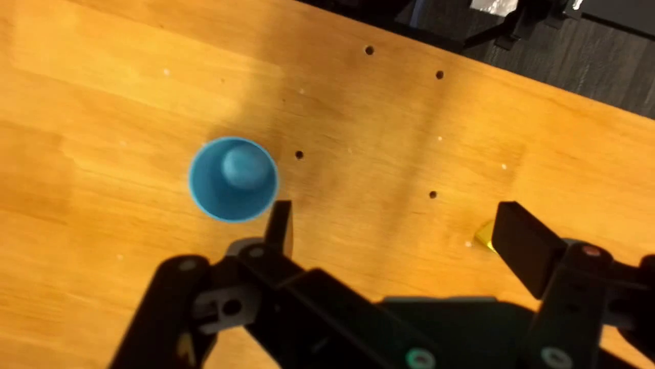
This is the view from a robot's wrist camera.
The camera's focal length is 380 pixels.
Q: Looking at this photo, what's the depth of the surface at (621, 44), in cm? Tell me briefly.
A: 116.2 centimetres from the camera.
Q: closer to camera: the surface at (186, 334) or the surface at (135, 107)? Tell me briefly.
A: The surface at (186, 334) is nearer.
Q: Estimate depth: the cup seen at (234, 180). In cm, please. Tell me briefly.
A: It's about 42.4 centimetres away.
